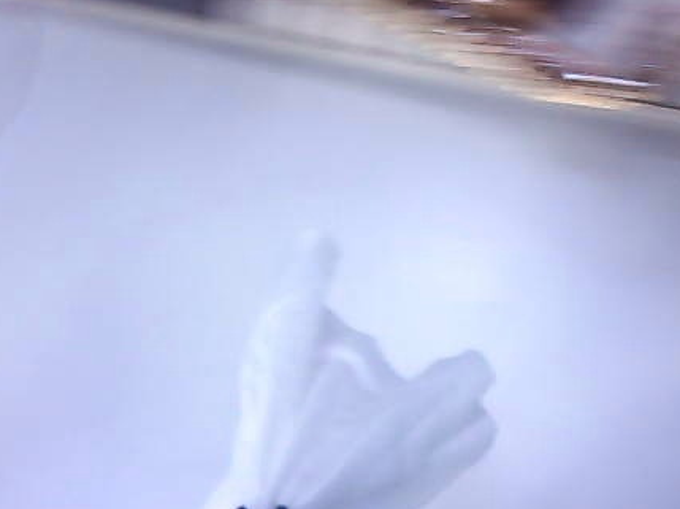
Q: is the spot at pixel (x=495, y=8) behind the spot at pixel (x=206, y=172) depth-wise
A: no
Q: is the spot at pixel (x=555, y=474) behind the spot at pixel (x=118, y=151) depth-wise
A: no
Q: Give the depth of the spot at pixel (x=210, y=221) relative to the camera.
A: roughly 0.404 m
